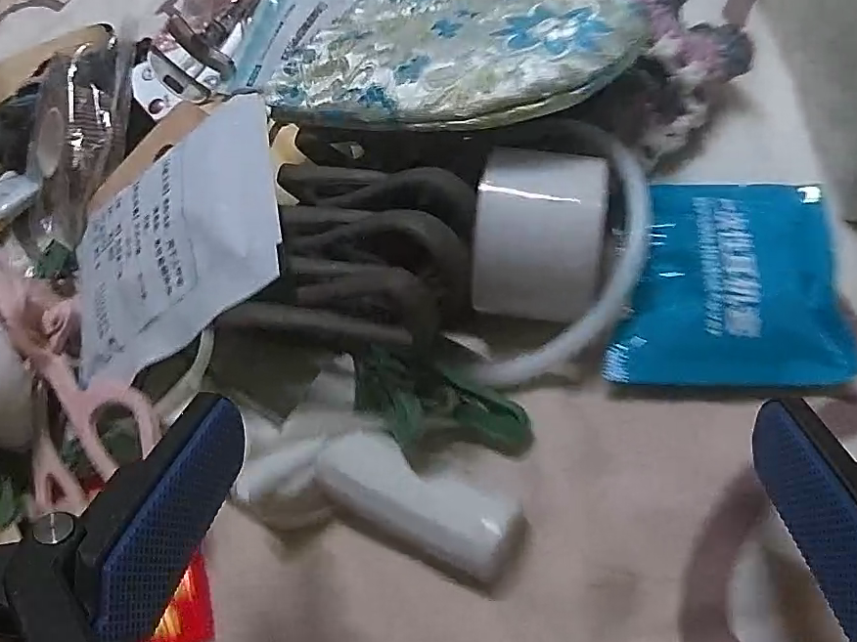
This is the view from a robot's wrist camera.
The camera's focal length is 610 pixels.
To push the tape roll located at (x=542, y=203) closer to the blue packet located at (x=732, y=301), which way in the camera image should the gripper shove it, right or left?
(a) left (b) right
(b)
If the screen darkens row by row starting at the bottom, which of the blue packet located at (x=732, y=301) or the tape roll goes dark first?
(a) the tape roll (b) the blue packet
(b)
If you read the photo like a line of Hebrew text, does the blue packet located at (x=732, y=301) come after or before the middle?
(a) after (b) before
(b)
